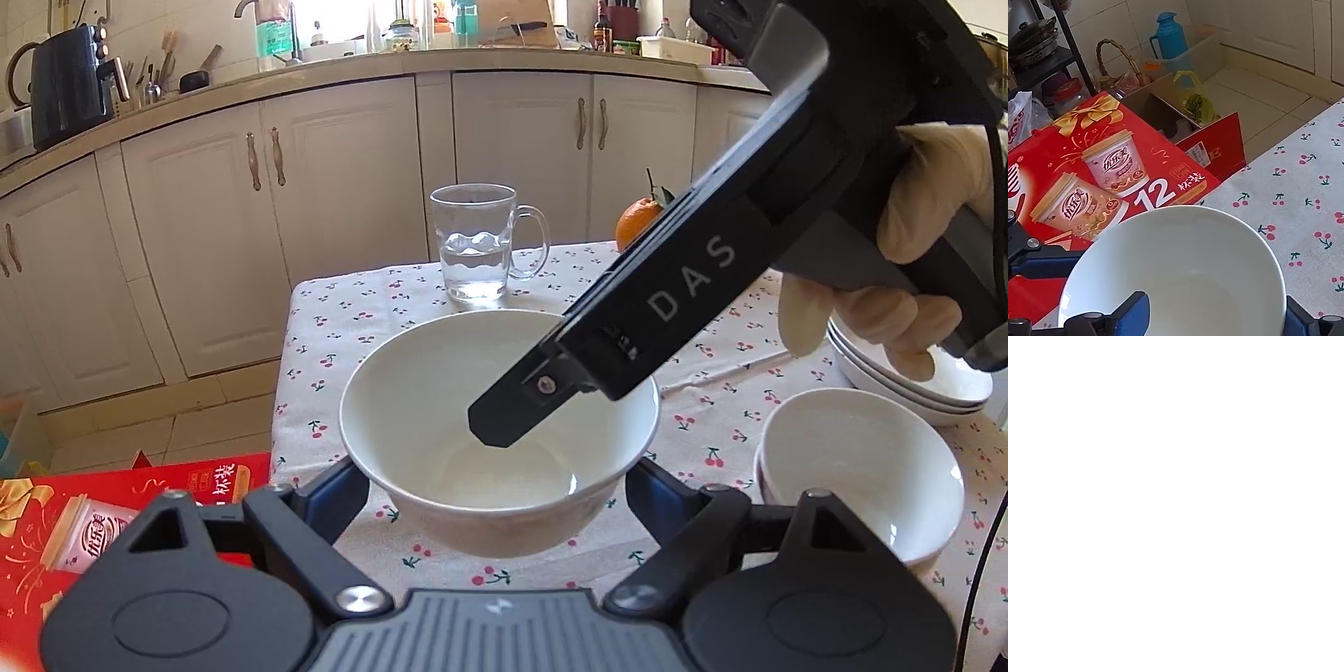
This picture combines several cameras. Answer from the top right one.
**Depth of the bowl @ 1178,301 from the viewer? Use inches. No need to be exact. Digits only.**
6

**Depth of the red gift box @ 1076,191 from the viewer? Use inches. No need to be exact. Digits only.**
16

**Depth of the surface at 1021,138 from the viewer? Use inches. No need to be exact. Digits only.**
38

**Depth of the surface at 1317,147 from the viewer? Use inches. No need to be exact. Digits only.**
13

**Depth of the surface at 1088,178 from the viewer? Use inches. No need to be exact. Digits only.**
17

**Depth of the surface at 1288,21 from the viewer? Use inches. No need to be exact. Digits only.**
49

